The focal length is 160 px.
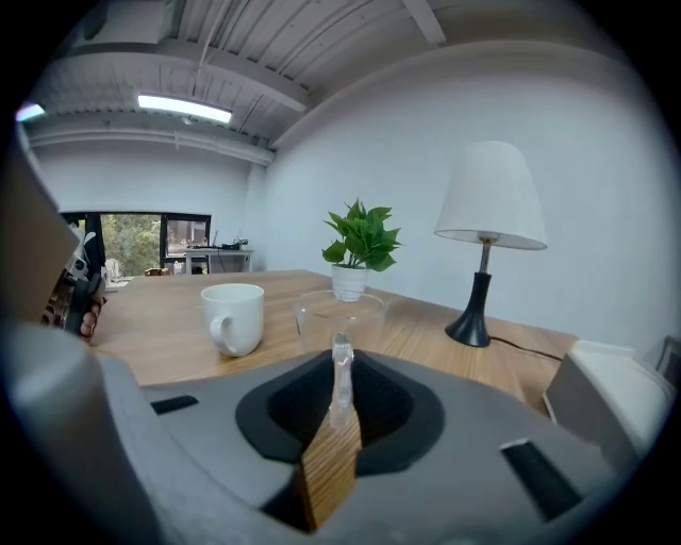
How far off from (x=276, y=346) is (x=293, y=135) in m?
2.879

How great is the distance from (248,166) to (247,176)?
0.212 metres

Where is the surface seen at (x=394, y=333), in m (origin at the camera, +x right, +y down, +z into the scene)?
(0.102, 0.125, 0.285)

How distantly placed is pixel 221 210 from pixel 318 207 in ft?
7.744

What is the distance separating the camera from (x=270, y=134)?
2.407 metres

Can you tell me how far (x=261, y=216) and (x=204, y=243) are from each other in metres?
1.313

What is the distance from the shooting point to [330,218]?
149.3 centimetres

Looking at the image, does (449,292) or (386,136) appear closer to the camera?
(449,292)

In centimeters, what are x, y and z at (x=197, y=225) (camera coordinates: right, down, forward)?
(-280.1, -84.7, 246.4)

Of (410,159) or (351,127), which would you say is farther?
(351,127)

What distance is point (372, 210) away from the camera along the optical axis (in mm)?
439

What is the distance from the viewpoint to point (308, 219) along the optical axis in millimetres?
1743

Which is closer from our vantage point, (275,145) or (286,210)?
(286,210)

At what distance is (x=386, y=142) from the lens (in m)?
1.029

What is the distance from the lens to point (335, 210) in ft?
4.736

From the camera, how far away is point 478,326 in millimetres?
242

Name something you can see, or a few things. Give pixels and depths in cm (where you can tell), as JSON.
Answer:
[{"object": "glass handle", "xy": [342, 366]}, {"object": "mug", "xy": [234, 316], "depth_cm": 15.5}]

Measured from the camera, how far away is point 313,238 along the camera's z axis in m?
1.686
